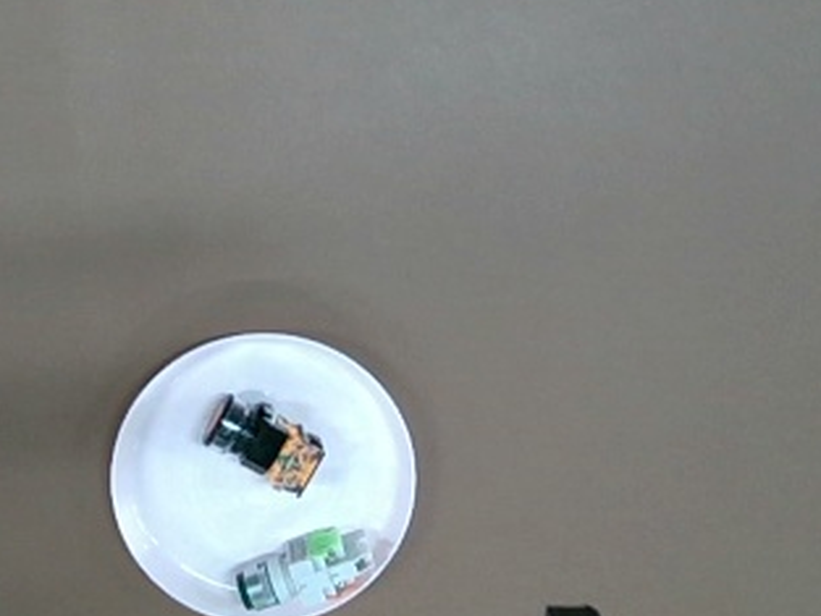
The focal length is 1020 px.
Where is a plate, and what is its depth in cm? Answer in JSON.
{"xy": [198, 517], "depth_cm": 63.0}
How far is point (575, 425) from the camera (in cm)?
63.7
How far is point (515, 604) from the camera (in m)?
0.652
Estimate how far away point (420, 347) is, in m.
0.626
